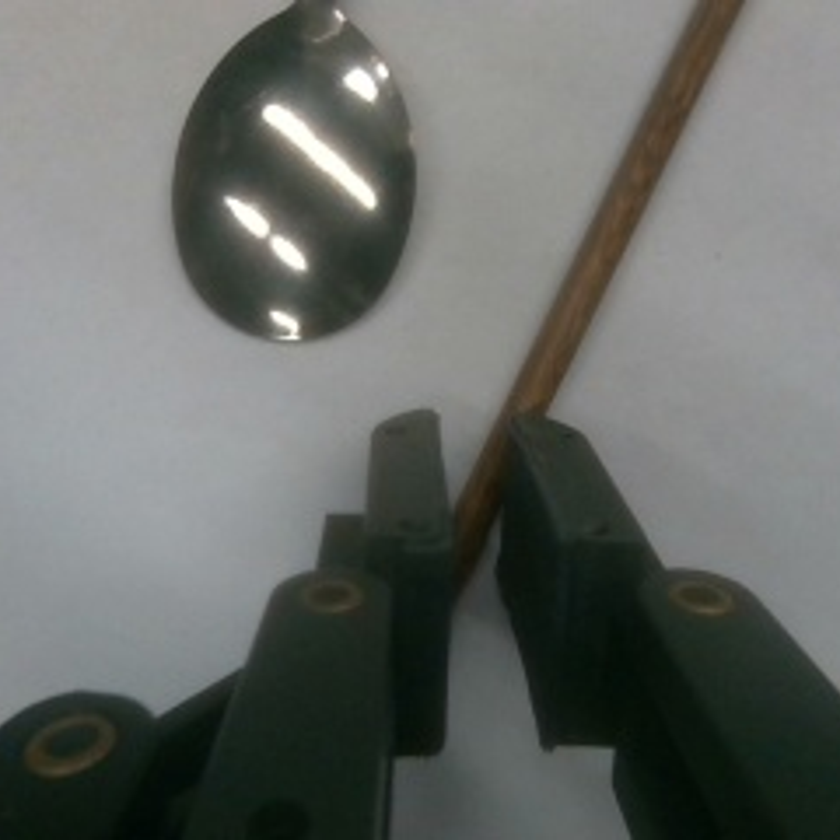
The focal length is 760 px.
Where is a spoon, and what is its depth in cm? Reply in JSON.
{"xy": [295, 190], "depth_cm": 11.6}
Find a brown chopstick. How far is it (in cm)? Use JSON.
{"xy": [607, 225], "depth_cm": 11.9}
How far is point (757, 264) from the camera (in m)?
0.12
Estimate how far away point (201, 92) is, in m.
0.12
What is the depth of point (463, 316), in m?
0.12
